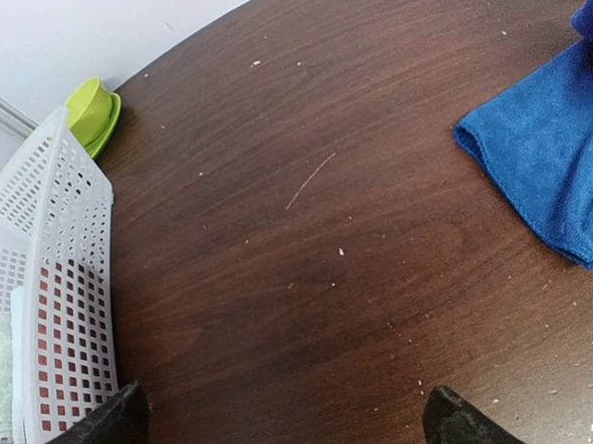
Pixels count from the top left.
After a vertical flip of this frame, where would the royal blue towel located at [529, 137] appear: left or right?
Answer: Right.
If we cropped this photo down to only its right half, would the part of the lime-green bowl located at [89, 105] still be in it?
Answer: No.
